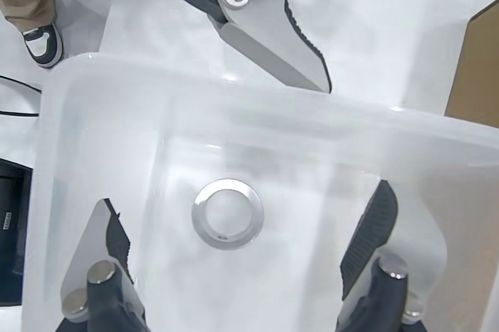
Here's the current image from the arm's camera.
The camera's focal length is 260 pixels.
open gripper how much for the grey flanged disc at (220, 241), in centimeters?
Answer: About 5.0 cm
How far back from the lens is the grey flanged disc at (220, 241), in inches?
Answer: About 7.2 in
